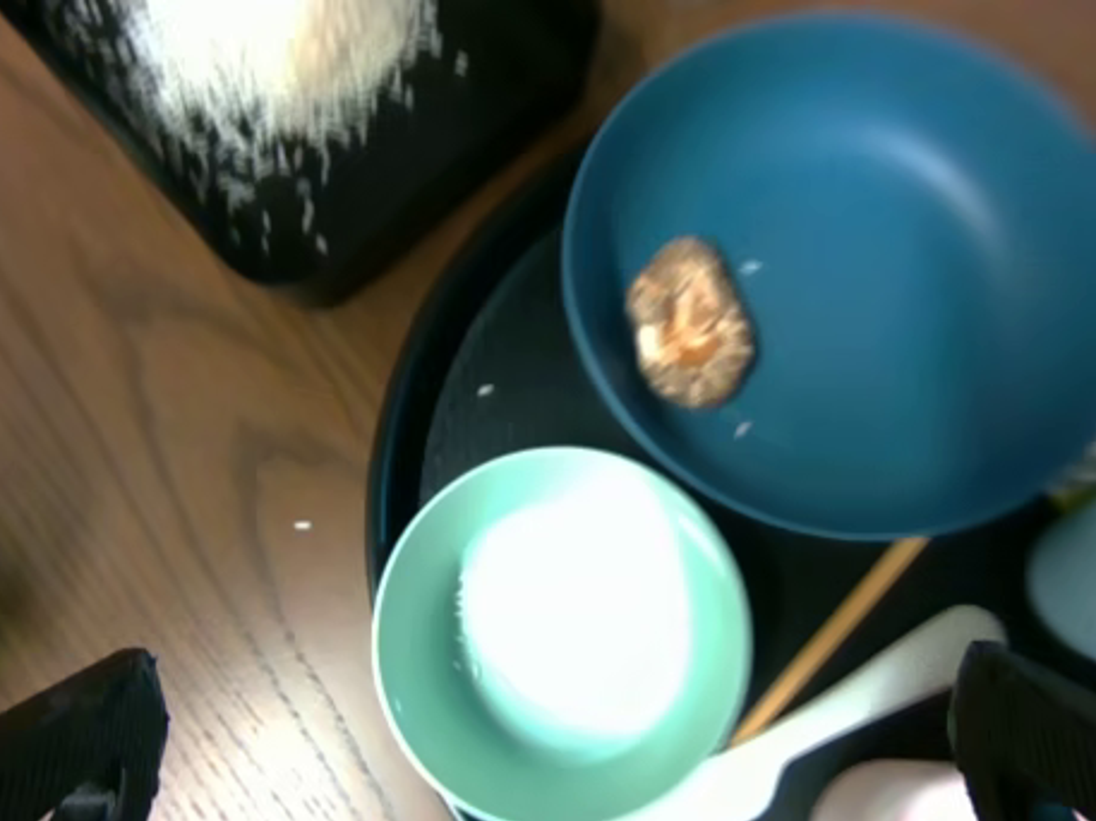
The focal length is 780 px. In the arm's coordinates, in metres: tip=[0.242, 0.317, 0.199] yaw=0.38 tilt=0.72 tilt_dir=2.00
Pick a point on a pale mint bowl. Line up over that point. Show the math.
Pale mint bowl: at (564, 630)
Spot straight below the gripper: (580, 680)
Error right in the picture ~ -0.006 m
Error up in the picture ~ 0.017 m
Picture right, in the arm's axes = (cos(yaw), sin(yaw)) = (cos(0.38), sin(0.38)) = (0.929, 0.371)
Picture up, in the arm's axes = (-sin(yaw), cos(yaw)) = (-0.371, 0.929)
Move = error right * picture right + error up * picture up = -0.006 * (0.929, 0.371) + 0.017 * (-0.371, 0.929) = (-0.012, 0.014) m
Goal = tip + move = (0.242, 0.317) + (-0.012, 0.014) = (0.230, 0.331) m
Length of the move = sqrt((-0.012)**2 + 0.014**2) = 0.018 m
Lined up before the move (within 0.02 m)? 0.018 < 0.02, so yes
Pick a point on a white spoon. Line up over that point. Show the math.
White spoon: at (850, 706)
Spot straight below the gripper: (580, 680)
Error right in the picture ~ 0.099 m
Error up in the picture ~ -0.009 m
Picture right, in the arm's axes = (cos(yaw), sin(yaw)) = (cos(0.38), sin(0.38)) = (0.929, 0.371)
Picture up, in the arm's axes = (-sin(yaw), cos(yaw)) = (-0.371, 0.929)
Move = error right * picture right + error up * picture up = 0.099 * (0.929, 0.371) + (-0.009) * (-0.371, 0.929) = (0.095, 0.028) m
Goal = tip + move = (0.242, 0.317) + (0.095, 0.028) = (0.337, 0.345) m
Length of the move = sqrt(0.095**2 + 0.028**2) = 0.099 m
Lined up before the move (within 0.02 m)? 0.099 >= 0.02, so no
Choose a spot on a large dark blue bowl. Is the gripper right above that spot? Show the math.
Large dark blue bowl: at (850, 265)
Spot straight below the gripper: (580, 680)
Error right in the picture ~ 0.114 m
Error up in the picture ~ 0.166 m
Picture right, in the arm's axes = (cos(yaw), sin(yaw)) = (cos(0.38), sin(0.38)) = (0.929, 0.371)
Picture up, in the arm's axes = (-sin(yaw), cos(yaw)) = (-0.371, 0.929)
Move = error right * picture right + error up * picture up = 0.114 * (0.929, 0.371) + 0.166 * (-0.371, 0.929) = (0.044, 0.197) m
Goal = tip + move = (0.242, 0.317) + (0.044, 0.197) = (0.286, 0.514) m
Length of the move = sqrt(0.044**2 + 0.197**2) = 0.202 m
Lined up (within 0.02 m)? 0.202 >= 0.02, so no
